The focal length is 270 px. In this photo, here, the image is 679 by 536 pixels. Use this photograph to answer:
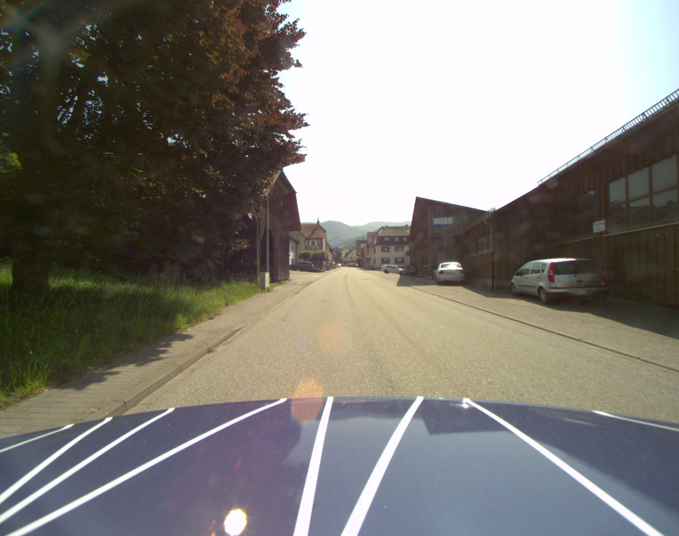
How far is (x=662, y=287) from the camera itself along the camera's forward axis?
25.3 ft

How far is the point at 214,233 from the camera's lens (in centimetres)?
604

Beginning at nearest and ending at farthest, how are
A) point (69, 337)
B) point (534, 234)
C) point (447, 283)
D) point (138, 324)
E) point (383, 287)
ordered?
point (69, 337), point (138, 324), point (534, 234), point (383, 287), point (447, 283)

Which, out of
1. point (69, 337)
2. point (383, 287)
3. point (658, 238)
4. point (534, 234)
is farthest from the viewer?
point (383, 287)

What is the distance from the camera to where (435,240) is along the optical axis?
22.6 m

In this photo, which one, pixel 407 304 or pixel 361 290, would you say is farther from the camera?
pixel 361 290

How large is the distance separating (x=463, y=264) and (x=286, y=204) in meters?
15.3

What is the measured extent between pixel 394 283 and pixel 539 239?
9961mm

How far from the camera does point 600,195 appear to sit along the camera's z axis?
394 inches

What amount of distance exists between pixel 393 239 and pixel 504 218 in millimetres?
55919

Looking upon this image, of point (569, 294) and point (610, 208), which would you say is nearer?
point (569, 294)

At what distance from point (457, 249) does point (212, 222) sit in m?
20.8

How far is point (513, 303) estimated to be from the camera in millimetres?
10667

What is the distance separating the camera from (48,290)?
472cm

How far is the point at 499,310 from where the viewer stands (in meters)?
9.34

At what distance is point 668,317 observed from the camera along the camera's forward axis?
7.42m

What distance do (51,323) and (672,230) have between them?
14482mm

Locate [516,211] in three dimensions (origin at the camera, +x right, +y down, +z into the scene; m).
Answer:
(9.15, -2.94, 14.09)

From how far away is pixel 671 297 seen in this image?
7.43m

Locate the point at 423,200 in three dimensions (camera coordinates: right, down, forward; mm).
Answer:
(7015, -5684, 22543)

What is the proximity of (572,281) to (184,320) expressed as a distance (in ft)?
37.6

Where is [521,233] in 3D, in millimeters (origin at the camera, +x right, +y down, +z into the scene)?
(9357, -1764, 14026)

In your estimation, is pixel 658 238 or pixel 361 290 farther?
pixel 361 290
